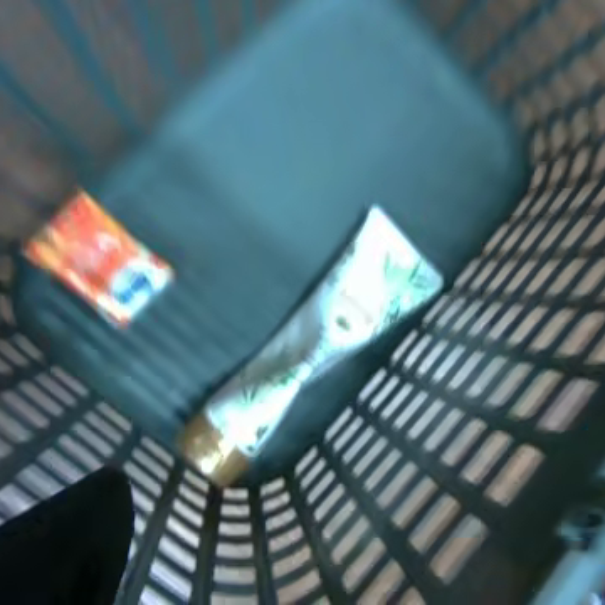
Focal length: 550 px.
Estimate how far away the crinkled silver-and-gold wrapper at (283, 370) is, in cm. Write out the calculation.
Physical span ≈ 21.0 cm
Edges: (192, 462), (412, 243)
Span in pixels = √((412 - 192)² + (462 - 243)²) = 310 px
Depth = focal length × physical span / span in pixels = 550 × 21.0 / 310 = 37.3 cm
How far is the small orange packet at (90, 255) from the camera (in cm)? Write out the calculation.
Physical span ≈ 7.8 cm
Edges: (48, 219), (147, 305)
Span in pixels = √((147 - 48)² + (305 - 219)²) = 131 px
Depth = focal length × physical span / span in pixels = 550 × 7.8 / 131 = 32.7 cm
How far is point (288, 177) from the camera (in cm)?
40.0
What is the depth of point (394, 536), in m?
0.241
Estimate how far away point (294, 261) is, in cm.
40.0
